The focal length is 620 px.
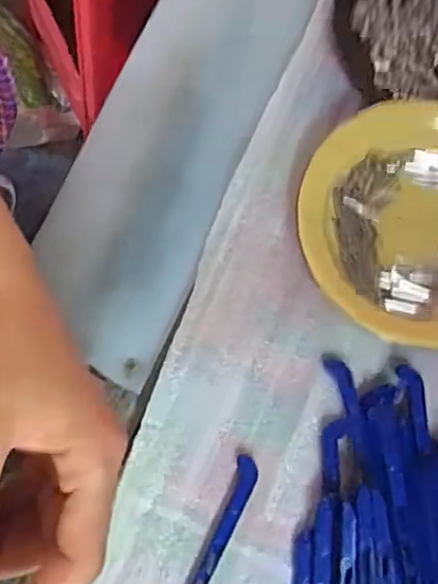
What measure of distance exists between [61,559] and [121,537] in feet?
0.308

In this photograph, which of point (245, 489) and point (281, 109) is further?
point (281, 109)

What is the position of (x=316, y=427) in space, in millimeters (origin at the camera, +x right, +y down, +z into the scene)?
(51, 72, 335)

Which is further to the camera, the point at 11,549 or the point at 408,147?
the point at 408,147

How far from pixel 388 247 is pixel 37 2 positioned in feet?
2.230

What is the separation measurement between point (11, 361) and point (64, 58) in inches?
27.70

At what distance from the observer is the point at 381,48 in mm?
370

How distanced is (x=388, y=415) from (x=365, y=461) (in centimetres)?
2.7

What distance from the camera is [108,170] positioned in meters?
0.354

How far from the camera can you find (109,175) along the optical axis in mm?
354

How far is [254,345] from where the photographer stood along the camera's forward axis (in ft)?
1.110

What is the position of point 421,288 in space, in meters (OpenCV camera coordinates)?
(0.112, -0.002, 0.354)

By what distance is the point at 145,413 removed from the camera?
0.324m

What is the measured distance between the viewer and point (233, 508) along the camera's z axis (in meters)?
0.328

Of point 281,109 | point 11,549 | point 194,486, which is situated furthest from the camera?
point 281,109

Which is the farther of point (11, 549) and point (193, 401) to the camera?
point (193, 401)

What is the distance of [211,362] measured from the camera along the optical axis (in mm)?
333

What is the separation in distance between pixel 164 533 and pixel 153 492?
0.021m

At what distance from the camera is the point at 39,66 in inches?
35.31

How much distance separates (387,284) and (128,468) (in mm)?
174

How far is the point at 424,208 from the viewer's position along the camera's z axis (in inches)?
14.49

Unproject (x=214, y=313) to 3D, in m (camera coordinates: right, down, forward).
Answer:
(-0.003, 0.012, 0.338)

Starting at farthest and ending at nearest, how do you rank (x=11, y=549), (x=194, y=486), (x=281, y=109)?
(x=281, y=109) → (x=194, y=486) → (x=11, y=549)
